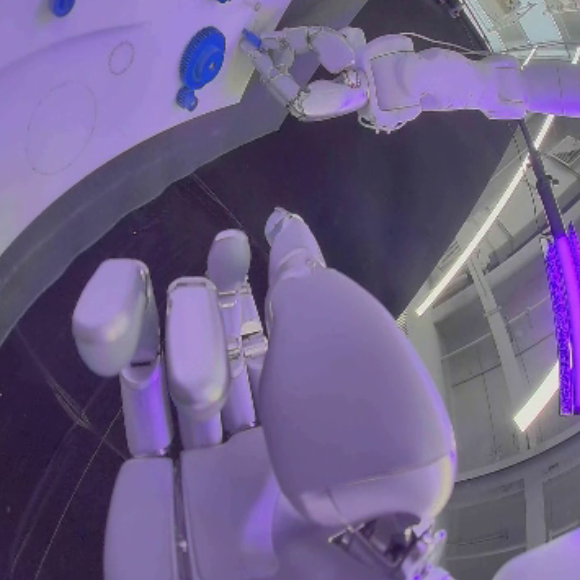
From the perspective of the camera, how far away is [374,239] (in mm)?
1234

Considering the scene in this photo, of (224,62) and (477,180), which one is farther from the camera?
(477,180)

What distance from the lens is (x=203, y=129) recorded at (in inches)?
12.53

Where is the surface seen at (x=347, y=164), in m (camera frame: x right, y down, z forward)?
(0.286, -0.509, 1.026)

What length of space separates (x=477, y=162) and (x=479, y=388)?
7.522 ft

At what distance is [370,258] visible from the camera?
1302 mm

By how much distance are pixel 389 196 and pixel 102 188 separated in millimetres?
1229

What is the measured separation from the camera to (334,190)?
1099 millimetres

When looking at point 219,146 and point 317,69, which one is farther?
point 317,69

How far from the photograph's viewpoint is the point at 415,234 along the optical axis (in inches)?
47.40

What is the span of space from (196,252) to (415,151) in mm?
1158

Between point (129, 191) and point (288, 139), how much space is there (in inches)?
34.83

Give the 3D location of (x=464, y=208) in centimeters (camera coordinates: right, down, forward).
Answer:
(109.7, -41.5, 109.5)

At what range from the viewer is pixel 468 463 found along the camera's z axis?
5.836ft

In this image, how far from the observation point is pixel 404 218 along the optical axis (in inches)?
45.58

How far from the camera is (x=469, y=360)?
2.261 metres

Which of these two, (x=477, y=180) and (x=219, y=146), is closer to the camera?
(x=219, y=146)

